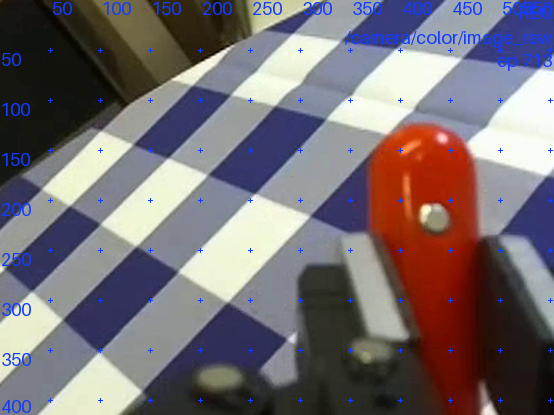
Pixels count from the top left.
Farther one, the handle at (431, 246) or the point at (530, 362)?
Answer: The handle at (431, 246)
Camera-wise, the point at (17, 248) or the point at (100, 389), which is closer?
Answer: The point at (100, 389)
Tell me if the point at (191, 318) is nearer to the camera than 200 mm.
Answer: No
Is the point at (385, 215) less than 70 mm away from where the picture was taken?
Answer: No
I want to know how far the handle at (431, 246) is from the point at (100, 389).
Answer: 250 mm
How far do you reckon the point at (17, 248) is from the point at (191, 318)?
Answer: 171 mm
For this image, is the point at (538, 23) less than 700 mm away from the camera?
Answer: Yes
